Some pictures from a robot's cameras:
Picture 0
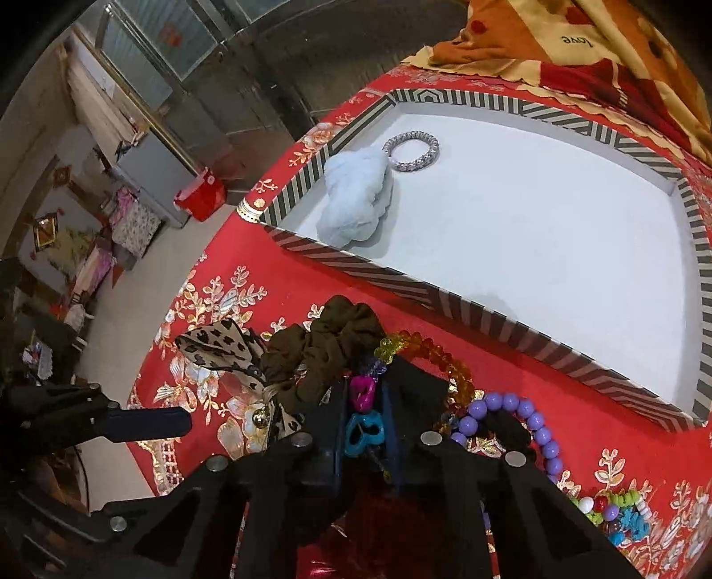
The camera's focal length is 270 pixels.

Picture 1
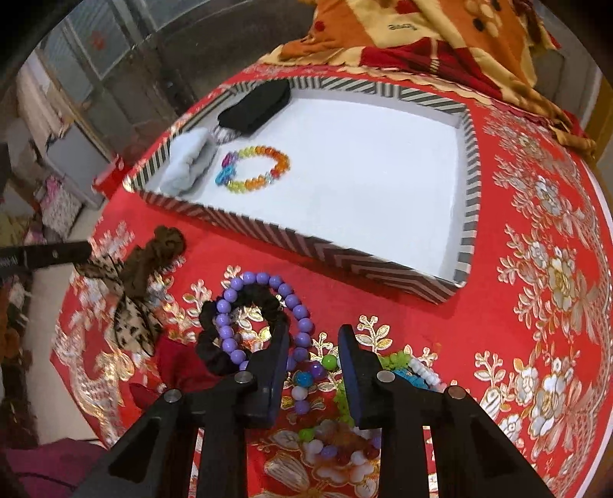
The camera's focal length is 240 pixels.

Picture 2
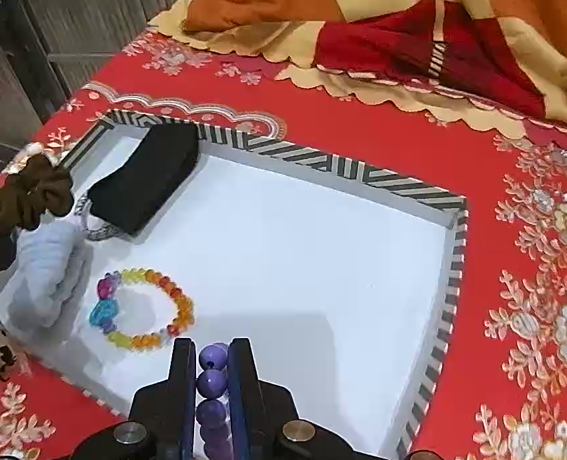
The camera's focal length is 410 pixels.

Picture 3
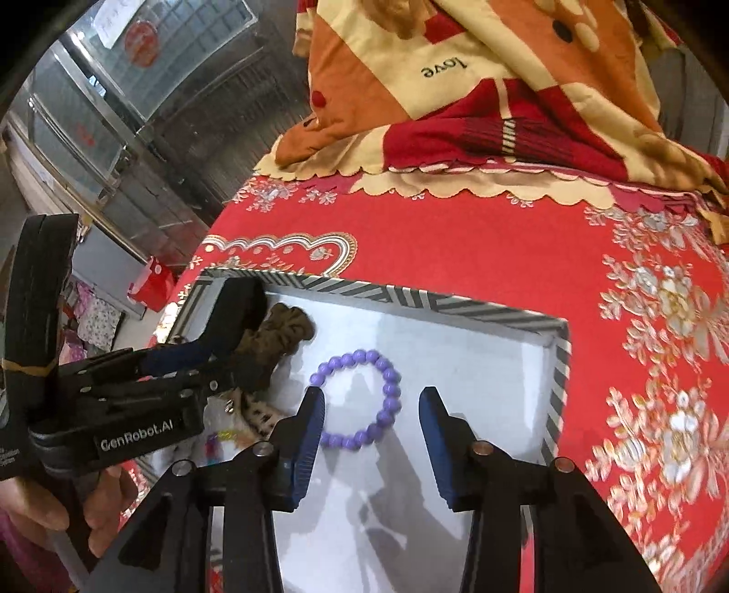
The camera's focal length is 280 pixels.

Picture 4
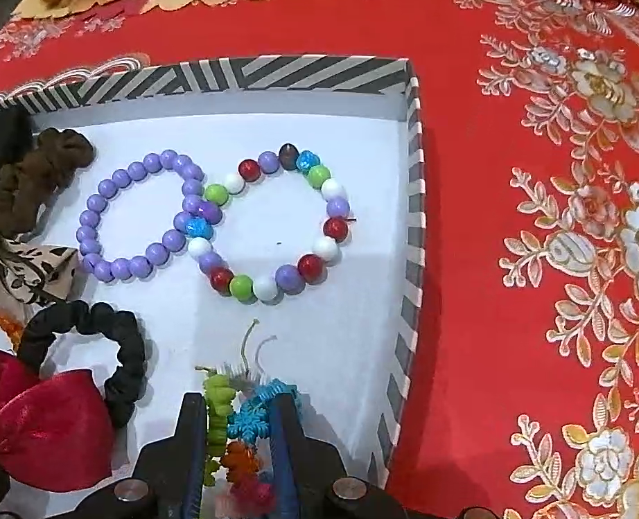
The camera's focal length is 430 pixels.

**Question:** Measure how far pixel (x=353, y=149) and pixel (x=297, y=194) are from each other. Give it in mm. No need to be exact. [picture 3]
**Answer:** 95mm

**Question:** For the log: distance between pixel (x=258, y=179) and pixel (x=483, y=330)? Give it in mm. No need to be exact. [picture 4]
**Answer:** 114mm

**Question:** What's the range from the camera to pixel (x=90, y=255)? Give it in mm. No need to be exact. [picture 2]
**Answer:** 302mm

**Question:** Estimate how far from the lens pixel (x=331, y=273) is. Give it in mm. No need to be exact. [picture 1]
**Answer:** 159mm

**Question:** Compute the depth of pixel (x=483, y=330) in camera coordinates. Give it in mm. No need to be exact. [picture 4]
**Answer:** 151mm

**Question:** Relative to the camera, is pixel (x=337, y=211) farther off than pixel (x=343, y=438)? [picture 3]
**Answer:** Yes

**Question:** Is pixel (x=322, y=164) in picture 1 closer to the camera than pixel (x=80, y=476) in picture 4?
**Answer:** No

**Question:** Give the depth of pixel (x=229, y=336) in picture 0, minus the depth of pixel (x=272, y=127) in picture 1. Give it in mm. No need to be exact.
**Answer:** -63mm

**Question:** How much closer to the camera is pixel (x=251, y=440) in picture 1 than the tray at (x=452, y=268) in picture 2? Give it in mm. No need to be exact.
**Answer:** 138mm

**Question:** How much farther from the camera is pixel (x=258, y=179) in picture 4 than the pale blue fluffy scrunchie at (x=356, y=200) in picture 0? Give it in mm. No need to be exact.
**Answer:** 27mm

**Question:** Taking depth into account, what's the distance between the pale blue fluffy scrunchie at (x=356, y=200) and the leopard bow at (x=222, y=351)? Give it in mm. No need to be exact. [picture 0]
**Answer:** 129mm

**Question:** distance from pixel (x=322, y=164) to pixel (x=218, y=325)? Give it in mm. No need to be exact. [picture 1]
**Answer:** 159mm

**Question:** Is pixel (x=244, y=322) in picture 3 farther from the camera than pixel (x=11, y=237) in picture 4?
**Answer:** Yes

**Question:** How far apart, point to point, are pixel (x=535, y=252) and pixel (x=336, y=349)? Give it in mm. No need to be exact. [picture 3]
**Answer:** 168mm

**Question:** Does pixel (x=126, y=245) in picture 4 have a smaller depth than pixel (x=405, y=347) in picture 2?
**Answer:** Yes

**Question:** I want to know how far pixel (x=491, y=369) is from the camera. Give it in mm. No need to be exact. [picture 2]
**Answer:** 246mm

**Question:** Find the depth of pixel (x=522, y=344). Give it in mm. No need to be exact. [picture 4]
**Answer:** 147mm

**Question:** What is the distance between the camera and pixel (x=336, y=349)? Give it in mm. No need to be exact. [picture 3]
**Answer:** 201mm

